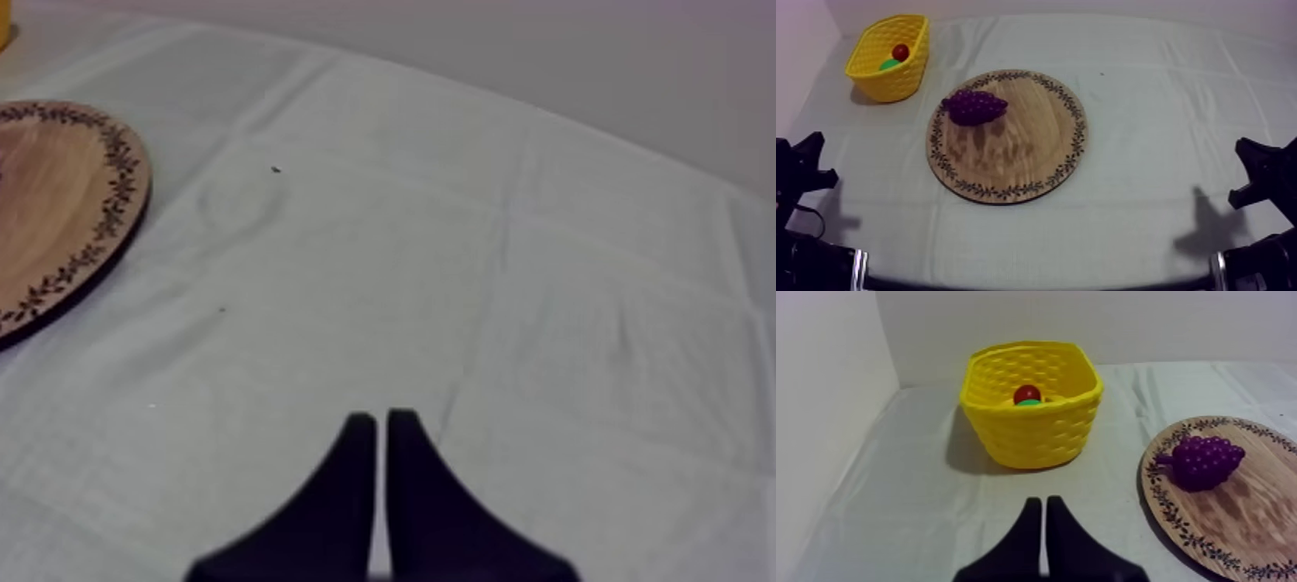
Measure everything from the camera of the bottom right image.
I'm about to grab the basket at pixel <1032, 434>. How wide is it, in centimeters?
17.6
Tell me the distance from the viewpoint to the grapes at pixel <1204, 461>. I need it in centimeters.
34.1
